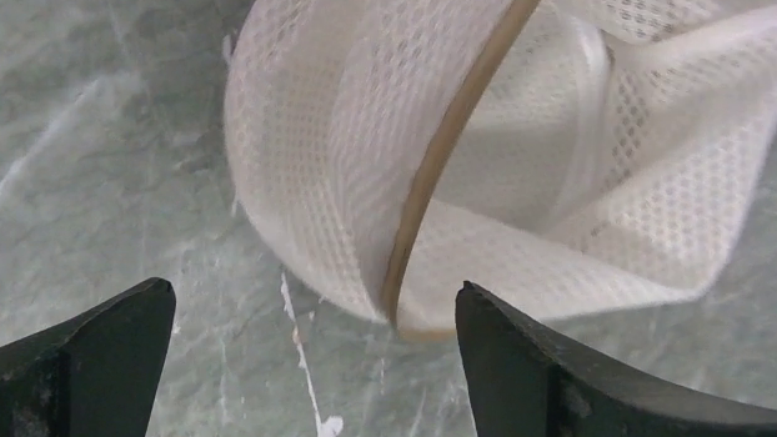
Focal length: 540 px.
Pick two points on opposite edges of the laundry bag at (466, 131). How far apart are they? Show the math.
Physical span ≈ 17.9 cm
Endpoints: (225, 131), (773, 131)
Span in the image = 773 - 225 = 548 px
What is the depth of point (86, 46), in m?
0.188
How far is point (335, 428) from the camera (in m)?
0.268
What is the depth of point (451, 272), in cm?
18.0
